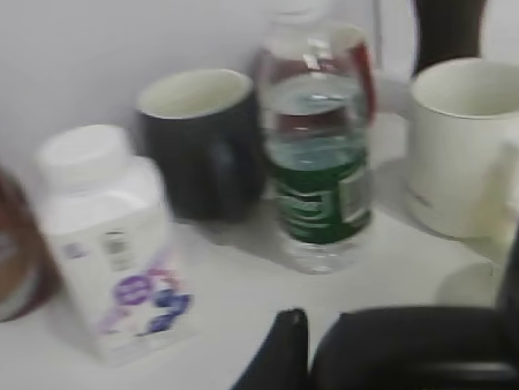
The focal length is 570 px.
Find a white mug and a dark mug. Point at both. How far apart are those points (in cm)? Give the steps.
White mug: pixel (478, 154), depth ≈ 32.4 cm
Dark mug: pixel (230, 154), depth ≈ 35.5 cm
Difference across the image ≈ 14.6 cm
Depth difference = 35.5 - 32.4 = 3.1 cm
Distance = √(difference across the image² + depth difference²) = √(14.6² + 3.1²) = 14.9 cm
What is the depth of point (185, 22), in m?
0.447
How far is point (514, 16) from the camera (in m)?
0.659
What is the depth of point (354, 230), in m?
0.336
